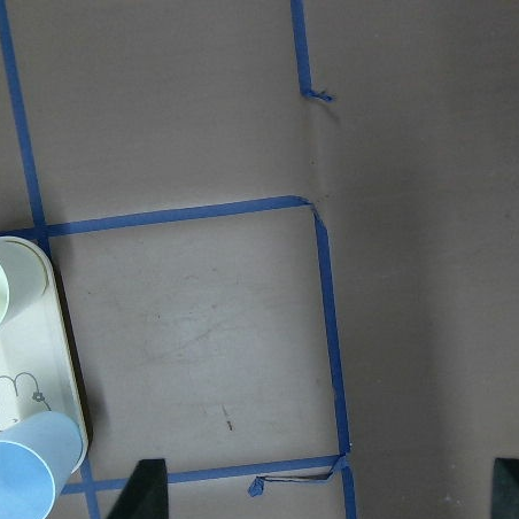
Estimate depth: the cup located at (10, 477). I need it in centimetres.
Answer:
about 45.7 cm
left or right of the jaws: the cup located at (10, 477)
Answer:
left
Up-down offset from the TCP line to the cup located at (10, 477), per the wrist camera, in centimetres?
Answer:
down by 14.7 cm
